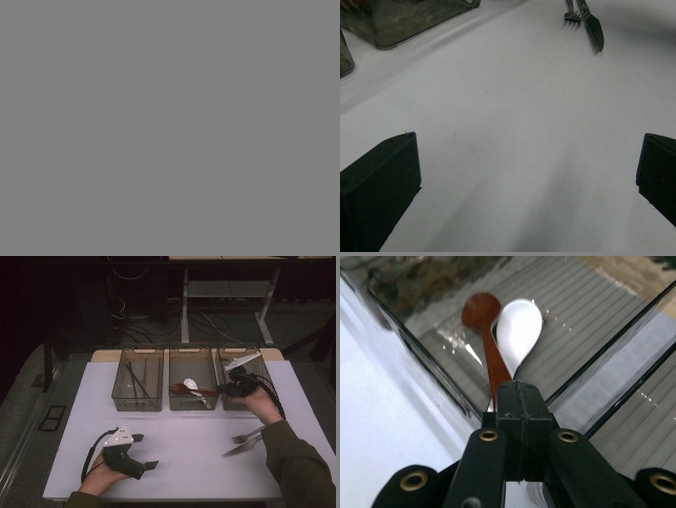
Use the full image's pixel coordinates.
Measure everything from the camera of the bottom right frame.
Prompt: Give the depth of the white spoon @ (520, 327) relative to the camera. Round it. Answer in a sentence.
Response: Seen from the camera, the white spoon @ (520, 327) lies at a depth of 0.23 metres.

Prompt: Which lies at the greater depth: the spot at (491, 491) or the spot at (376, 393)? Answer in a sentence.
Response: Out of the spot at (491, 491) and the spot at (376, 393), the one further from the camera is the spot at (376, 393).

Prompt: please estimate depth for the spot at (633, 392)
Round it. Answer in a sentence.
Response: Measured from the camera, the spot at (633, 392) is 0.21 metres away.

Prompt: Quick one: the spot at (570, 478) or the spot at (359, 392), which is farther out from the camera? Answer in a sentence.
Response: Seen from the camera, of the spot at (359, 392) and the spot at (570, 478) the further one is the spot at (359, 392).

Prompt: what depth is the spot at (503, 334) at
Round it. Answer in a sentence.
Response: Measured from the camera, the spot at (503, 334) is 0.23 metres away.

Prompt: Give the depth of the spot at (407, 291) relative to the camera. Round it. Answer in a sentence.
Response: Along the camera's viewing axis, the spot at (407, 291) is 0.22 metres out.

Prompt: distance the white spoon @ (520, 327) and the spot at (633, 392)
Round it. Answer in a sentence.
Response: The segment joining the white spoon @ (520, 327) and the spot at (633, 392) has a length of 0.12 metres.

